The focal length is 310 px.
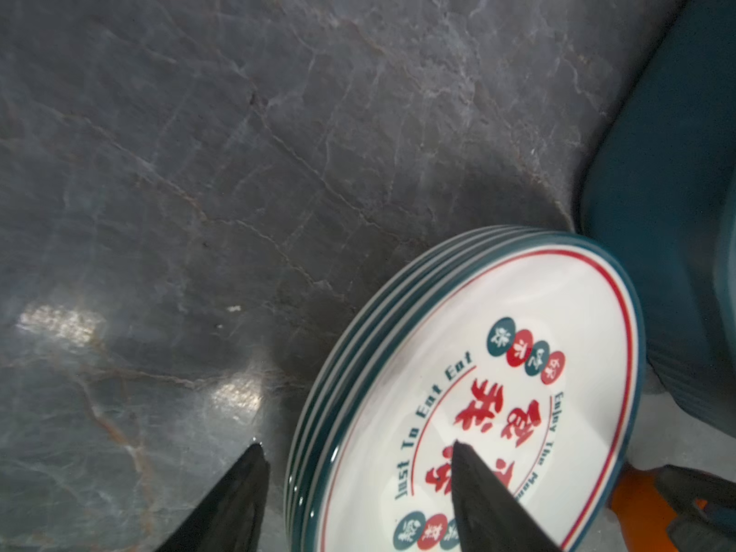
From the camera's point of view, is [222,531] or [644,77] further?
[644,77]

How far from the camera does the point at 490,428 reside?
0.509 ft

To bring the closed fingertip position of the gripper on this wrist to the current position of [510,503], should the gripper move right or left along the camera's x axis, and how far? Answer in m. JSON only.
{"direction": "right", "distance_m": 0.035}

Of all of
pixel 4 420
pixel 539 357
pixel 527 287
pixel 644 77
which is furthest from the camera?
pixel 644 77

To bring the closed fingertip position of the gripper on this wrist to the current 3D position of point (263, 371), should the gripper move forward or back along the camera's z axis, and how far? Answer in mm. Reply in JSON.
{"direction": "forward", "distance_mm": 28}

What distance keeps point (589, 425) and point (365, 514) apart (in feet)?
0.482

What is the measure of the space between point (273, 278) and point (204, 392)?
0.155 ft

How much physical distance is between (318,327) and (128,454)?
7.8cm

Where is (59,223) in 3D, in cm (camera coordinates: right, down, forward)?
(-8.9, -1.4, 8.6)

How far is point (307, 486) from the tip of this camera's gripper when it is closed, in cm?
1.8

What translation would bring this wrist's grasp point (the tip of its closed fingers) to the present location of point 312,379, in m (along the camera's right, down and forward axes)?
(-0.021, -0.010, 0.039)

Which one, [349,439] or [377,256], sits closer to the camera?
[349,439]

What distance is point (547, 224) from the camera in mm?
182

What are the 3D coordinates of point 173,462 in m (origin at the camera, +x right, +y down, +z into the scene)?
(-0.073, 0.066, 0.112)

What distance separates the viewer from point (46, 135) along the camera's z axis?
0.082 metres

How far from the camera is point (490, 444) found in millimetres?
158

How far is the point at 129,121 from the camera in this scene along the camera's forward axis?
89 millimetres

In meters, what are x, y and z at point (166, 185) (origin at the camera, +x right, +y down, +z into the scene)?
(-0.064, -0.027, 0.096)

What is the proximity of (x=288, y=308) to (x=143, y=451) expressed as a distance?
0.226ft

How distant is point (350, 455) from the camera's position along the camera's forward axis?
96 millimetres

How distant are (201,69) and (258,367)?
0.320 ft

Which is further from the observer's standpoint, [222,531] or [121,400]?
[121,400]

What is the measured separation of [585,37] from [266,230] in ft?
0.622

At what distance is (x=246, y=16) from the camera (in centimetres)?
9.7

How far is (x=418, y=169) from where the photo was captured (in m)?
0.136

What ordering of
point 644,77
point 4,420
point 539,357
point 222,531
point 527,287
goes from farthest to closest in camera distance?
point 644,77, point 539,357, point 527,287, point 4,420, point 222,531

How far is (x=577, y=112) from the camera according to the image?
174 millimetres
